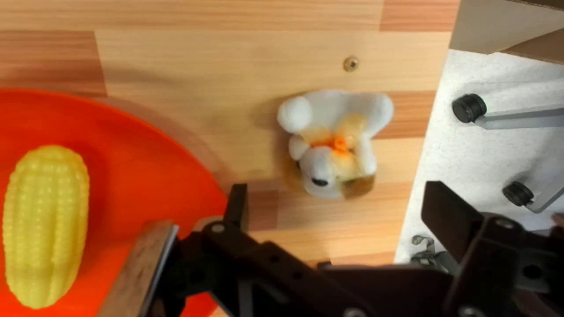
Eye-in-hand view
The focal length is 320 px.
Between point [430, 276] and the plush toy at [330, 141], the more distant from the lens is the plush toy at [330, 141].
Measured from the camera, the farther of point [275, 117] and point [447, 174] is point [447, 174].
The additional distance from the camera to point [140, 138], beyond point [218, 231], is 4.6 cm.
